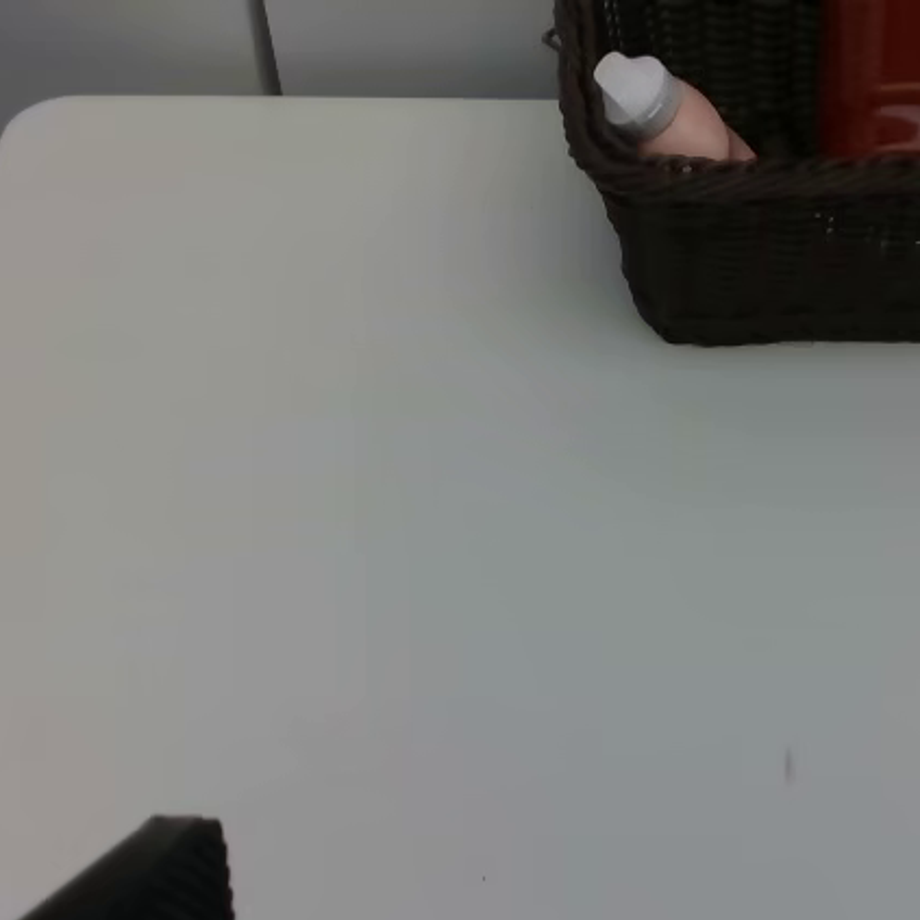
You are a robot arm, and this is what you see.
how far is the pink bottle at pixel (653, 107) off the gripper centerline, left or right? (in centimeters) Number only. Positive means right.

+1.3

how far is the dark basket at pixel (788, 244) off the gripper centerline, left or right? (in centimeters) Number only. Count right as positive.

+6.3

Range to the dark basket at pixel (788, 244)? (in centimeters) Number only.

49.0

